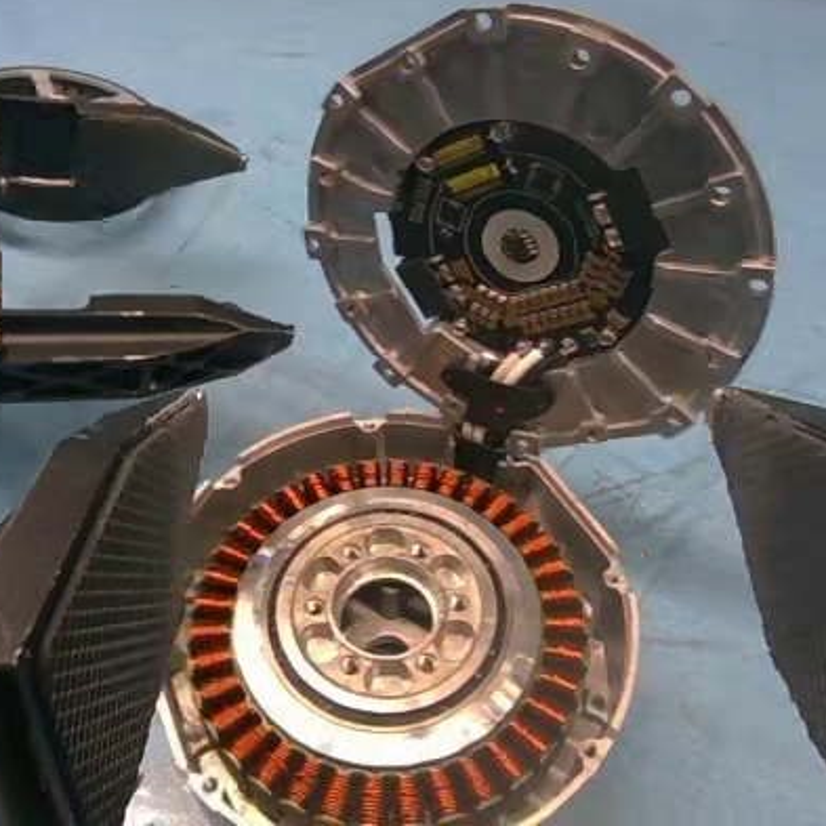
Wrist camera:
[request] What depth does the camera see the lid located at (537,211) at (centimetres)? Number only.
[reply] 16.0
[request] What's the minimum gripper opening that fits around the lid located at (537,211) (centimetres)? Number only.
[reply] 9.0
